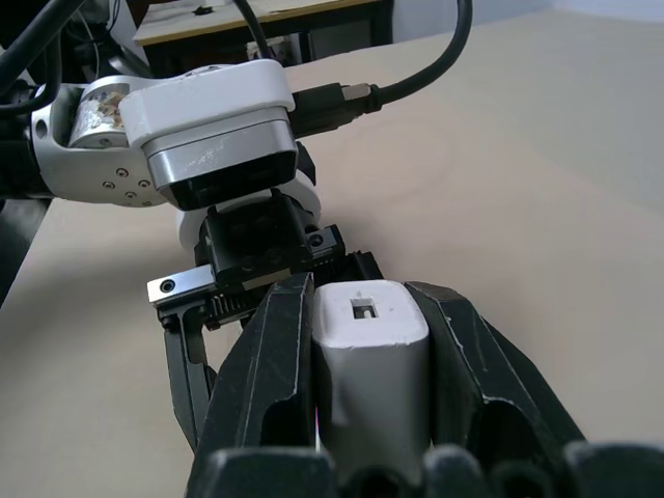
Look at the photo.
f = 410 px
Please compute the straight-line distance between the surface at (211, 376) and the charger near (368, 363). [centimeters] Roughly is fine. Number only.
8
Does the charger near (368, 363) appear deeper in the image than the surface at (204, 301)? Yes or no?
no
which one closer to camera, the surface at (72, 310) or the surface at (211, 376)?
surface at (211, 376)
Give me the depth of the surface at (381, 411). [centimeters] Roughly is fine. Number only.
7
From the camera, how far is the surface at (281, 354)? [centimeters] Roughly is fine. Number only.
6
